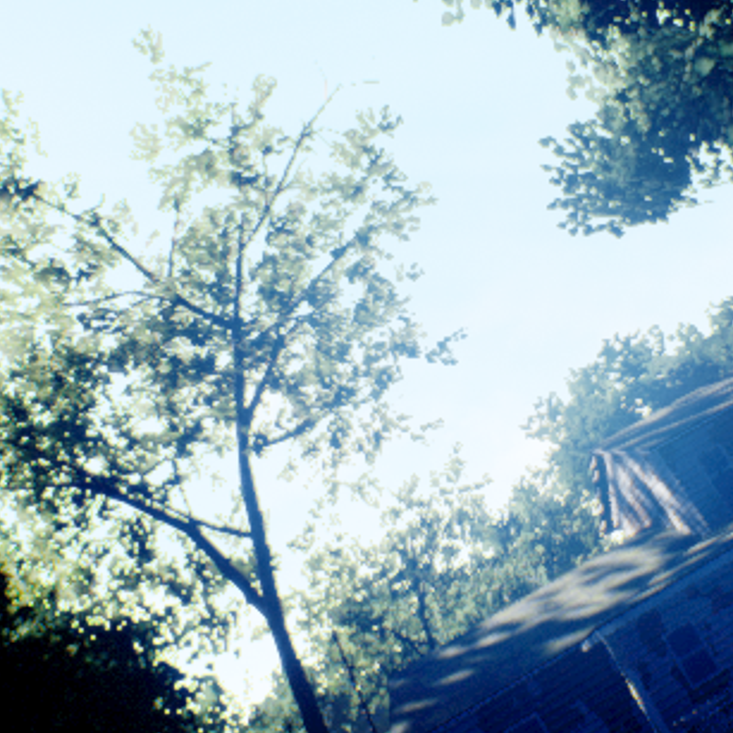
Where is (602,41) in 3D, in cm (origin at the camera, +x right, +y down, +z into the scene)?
(652, -893, 1969)

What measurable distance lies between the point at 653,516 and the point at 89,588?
838 inches

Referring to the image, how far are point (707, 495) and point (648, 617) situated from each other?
406 centimetres

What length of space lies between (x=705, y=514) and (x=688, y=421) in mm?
2811

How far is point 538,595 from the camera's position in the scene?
25989mm

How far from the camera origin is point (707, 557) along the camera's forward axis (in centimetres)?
1688

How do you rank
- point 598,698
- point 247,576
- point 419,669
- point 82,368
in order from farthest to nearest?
point 247,576 > point 82,368 > point 419,669 > point 598,698

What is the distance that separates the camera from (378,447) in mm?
38551

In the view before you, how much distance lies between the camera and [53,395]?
26.3 metres

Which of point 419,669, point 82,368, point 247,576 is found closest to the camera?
point 419,669

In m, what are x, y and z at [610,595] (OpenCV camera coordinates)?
(7.26, 6.71, 22.00)

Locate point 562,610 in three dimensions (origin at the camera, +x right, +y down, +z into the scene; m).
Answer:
(6.11, 7.41, 23.16)

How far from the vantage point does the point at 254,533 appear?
3115 cm

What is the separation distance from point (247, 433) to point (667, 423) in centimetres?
1553

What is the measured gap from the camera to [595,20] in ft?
63.7

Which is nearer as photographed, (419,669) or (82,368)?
(419,669)

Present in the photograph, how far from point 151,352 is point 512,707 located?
19.4m

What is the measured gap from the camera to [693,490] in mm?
22174

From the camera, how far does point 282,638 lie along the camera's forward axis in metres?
30.3

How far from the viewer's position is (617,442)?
25928mm

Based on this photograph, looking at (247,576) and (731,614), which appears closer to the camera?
(731,614)

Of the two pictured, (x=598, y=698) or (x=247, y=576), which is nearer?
(x=598, y=698)

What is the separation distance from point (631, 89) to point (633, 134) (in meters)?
1.33
